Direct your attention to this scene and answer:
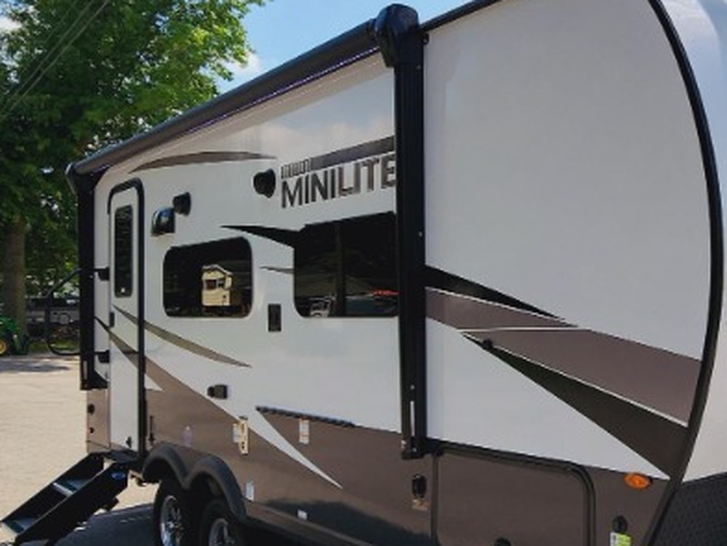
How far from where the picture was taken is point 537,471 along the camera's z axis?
2.75 metres

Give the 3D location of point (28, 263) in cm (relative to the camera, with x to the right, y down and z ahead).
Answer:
(-1173, -24, 3591)

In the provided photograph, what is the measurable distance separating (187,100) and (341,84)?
80.5ft

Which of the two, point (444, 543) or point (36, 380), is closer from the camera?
point (444, 543)

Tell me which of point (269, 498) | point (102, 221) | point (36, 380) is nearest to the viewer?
point (269, 498)

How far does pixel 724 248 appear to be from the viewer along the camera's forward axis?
7.15 ft

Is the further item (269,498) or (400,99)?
(269,498)

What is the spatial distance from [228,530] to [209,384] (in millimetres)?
811

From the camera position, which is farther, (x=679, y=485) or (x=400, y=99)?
(x=400, y=99)

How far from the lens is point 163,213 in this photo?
5691 millimetres

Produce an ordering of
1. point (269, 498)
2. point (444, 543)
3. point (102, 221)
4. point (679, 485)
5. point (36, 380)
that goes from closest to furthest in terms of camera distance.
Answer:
point (679, 485)
point (444, 543)
point (269, 498)
point (102, 221)
point (36, 380)

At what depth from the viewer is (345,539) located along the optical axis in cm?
380

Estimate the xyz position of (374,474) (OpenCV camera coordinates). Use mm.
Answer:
(59, 832, 3586)

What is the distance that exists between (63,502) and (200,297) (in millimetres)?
1765

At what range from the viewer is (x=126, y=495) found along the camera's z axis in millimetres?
8561

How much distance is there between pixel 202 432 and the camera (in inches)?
204

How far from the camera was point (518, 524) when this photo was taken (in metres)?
2.83

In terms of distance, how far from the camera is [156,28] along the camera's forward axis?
2914 cm

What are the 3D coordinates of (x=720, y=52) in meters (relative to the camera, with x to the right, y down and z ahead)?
(1.05, -0.67, 2.40)

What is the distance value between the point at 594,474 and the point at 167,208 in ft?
12.3

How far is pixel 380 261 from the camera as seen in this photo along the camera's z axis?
352 centimetres

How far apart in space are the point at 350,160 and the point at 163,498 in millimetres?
3012

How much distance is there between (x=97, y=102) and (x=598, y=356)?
26.3 m
